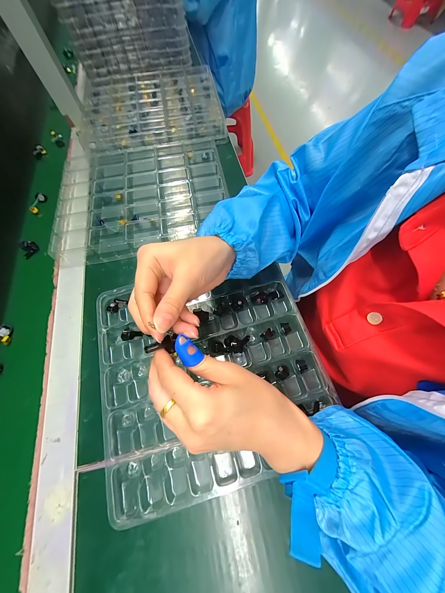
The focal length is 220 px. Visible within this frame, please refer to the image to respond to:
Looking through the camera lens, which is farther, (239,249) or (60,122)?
(60,122)

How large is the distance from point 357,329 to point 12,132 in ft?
2.716

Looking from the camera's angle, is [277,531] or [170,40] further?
[170,40]

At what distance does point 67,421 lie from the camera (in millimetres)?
261

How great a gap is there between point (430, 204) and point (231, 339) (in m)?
0.211

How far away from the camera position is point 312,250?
323 mm

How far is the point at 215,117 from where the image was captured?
1.556 ft

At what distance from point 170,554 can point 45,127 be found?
2.551 ft

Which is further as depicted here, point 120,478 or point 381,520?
point 120,478

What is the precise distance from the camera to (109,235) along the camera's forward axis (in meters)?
0.376

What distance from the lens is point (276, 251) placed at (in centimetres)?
26.5

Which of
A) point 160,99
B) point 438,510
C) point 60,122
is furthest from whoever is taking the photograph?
point 160,99

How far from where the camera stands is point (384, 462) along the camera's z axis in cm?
17.5

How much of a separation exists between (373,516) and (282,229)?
25.8 centimetres

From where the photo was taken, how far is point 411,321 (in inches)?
7.01

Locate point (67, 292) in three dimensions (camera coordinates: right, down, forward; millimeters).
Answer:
(-235, -6, 331)

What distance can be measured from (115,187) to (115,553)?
1.694 feet

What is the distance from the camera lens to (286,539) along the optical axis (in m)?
0.214

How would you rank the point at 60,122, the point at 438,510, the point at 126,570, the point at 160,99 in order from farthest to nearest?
the point at 160,99
the point at 60,122
the point at 126,570
the point at 438,510

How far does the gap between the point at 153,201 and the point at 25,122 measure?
15.44 inches

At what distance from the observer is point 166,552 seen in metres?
0.214

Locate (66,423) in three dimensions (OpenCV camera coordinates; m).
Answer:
(-0.185, 0.151, 0.260)

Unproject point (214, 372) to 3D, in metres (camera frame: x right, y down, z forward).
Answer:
(-0.007, 0.062, 0.177)
